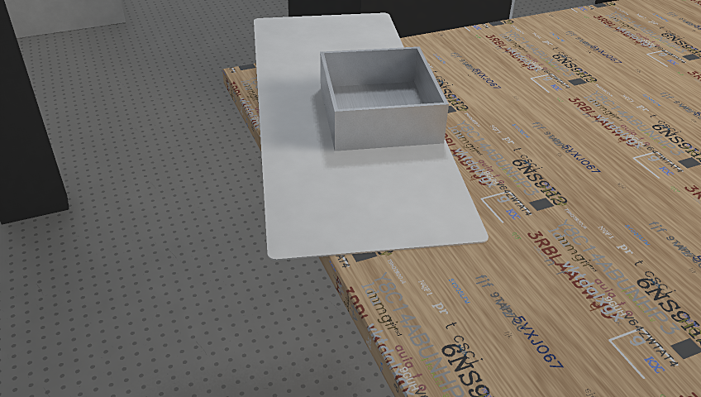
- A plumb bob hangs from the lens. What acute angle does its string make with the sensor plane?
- 39 deg
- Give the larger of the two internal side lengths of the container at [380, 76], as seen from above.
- 6 inches
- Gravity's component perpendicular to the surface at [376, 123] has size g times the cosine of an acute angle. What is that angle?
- 90 deg
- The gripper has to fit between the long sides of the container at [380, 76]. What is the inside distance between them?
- 5 inches
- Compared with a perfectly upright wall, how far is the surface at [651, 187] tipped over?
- 90 deg
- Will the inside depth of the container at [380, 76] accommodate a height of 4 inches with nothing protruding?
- nope
